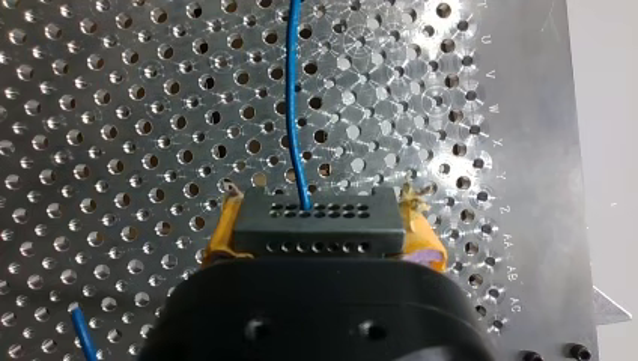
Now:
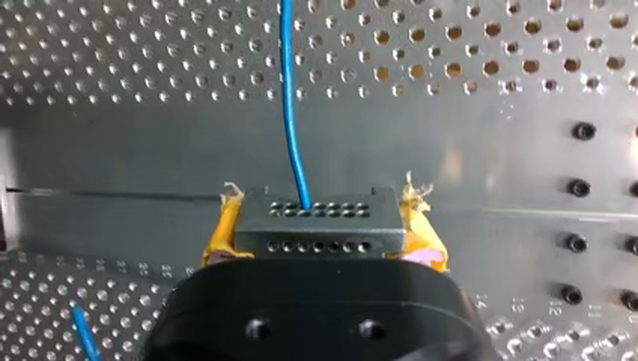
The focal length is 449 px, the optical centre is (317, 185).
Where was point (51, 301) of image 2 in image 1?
out of view
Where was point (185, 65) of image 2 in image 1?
out of view
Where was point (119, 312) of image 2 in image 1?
out of view
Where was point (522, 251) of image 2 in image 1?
out of view
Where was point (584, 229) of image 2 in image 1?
out of view
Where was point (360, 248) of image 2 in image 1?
moved
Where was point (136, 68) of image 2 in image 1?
out of view
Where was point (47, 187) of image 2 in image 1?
out of view
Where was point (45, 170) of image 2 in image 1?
out of view
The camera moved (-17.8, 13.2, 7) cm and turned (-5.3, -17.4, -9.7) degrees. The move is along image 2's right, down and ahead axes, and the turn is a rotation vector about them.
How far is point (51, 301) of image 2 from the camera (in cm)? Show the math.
Match in image 1: out of view, so can't triangulate
Depth by eye ≈ 37.4 cm
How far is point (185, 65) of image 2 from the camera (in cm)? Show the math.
Match in image 1: out of view, so can't triangulate
Depth by eye ≈ 30.5 cm
